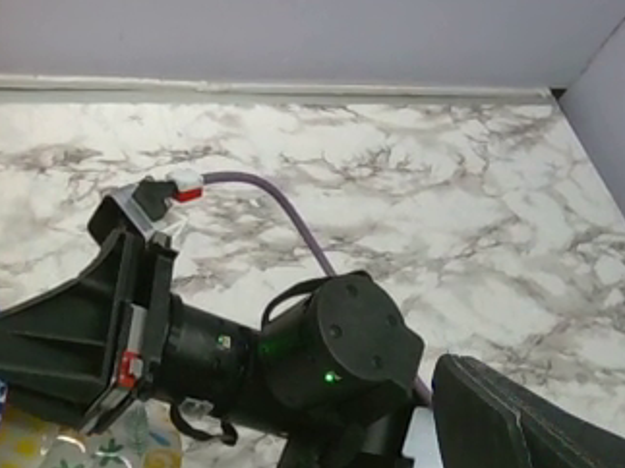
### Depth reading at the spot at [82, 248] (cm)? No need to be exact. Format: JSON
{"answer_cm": 71}

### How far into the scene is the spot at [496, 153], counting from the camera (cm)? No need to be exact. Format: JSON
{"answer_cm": 101}

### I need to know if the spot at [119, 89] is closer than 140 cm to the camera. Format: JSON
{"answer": true}

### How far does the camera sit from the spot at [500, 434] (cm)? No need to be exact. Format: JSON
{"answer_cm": 11}

